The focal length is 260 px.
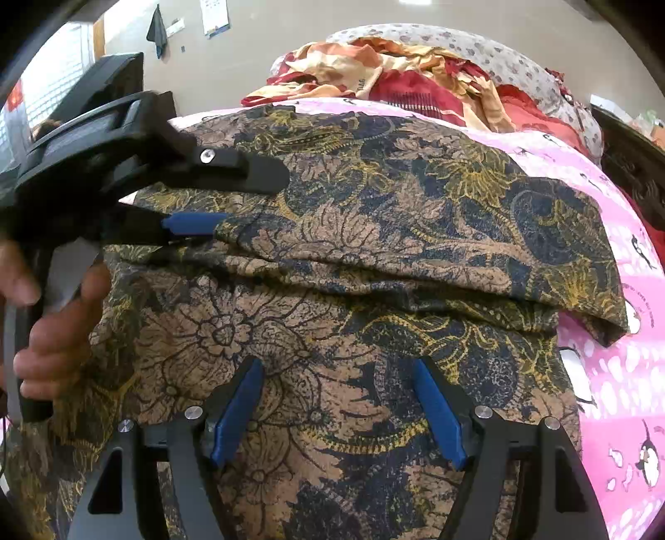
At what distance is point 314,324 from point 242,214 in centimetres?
10.6

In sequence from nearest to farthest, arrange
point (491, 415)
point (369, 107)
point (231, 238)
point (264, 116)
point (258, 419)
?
point (491, 415)
point (258, 419)
point (231, 238)
point (264, 116)
point (369, 107)

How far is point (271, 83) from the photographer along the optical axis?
515 millimetres

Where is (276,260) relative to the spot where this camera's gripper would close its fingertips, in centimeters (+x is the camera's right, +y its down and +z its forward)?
(-3.6, -5.6, 2.1)

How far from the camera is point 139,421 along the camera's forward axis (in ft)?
0.30

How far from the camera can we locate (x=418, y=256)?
135 mm

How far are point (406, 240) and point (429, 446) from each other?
0.367 ft

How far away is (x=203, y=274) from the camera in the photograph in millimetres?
154

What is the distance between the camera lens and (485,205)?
0.16 m

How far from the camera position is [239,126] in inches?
9.73

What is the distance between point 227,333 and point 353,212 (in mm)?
108

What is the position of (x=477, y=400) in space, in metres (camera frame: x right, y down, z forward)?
(0.064, 0.049, 0.095)

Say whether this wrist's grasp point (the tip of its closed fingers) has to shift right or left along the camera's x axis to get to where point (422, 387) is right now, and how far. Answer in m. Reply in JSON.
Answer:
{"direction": "right", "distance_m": 0.036}

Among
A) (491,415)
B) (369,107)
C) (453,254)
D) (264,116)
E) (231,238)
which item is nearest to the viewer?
(491,415)

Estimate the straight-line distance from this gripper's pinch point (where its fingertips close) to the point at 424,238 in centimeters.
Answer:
8.8

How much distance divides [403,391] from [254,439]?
7.0cm

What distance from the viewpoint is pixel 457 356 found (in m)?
0.11

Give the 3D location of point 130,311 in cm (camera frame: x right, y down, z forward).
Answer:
(-14.4, 1.4, 13.8)

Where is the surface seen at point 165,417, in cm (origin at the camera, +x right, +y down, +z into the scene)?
(-8.4, 6.2, 9.5)

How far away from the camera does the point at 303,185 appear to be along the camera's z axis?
18.6cm

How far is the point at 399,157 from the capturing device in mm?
192

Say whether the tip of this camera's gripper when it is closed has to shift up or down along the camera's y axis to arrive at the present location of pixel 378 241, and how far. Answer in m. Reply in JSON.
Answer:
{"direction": "up", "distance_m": 0.067}

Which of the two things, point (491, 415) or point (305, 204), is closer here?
point (491, 415)

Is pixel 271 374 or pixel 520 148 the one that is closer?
pixel 271 374

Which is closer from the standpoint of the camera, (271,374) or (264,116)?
(271,374)

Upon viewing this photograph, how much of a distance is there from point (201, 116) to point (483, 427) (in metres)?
0.47

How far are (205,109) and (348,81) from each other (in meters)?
1.15
